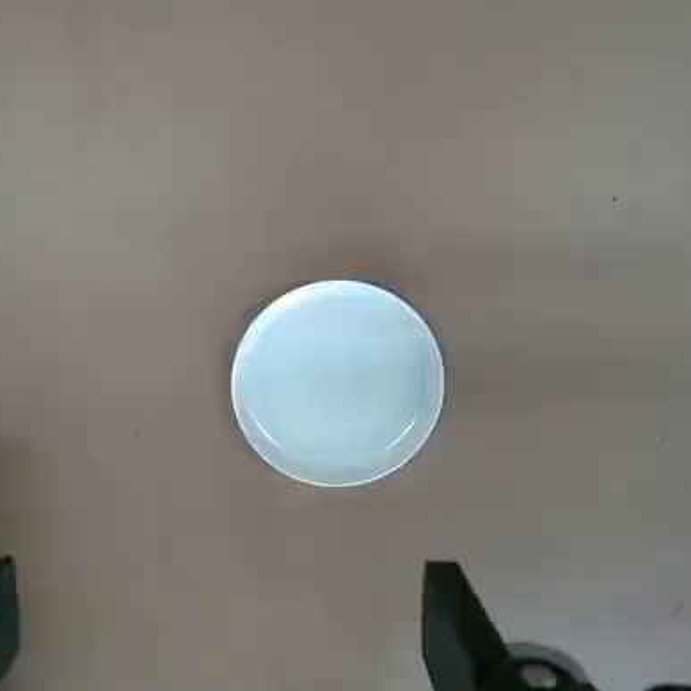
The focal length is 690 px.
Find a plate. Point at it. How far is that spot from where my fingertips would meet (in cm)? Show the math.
Where the fingertips would meet: pixel (224, 571), depth ≈ 15.6 cm
Plate: pixel (338, 377), depth ≈ 61.4 cm
Ahead = object depth - fingertip depth = 61.4 - 15.6 = 45.8 cm
Right of the fingertips ≈ 7.7 cm
Down from the fingertips ≈ -2.4 cm
Total distance = √(ahead² + right² + down²) = √(45.8² + 7.7² + (-2.4)²) = 46.5 cm
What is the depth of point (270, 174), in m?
0.588
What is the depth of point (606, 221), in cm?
58.9
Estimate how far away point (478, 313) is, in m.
0.607
